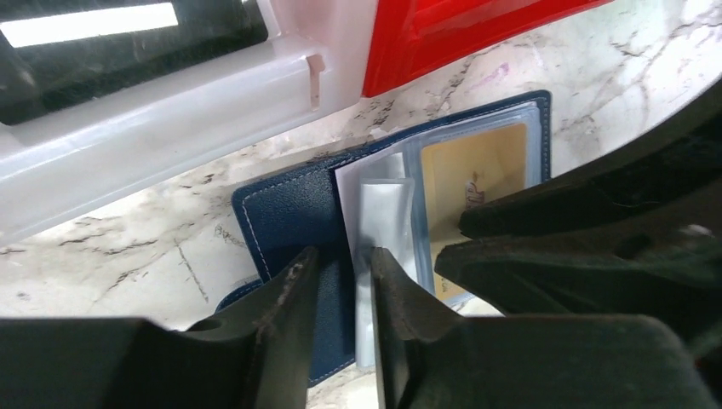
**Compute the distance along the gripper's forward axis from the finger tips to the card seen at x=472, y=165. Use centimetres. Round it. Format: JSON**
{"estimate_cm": 4}

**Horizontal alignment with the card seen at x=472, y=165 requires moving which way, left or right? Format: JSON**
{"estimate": "right"}

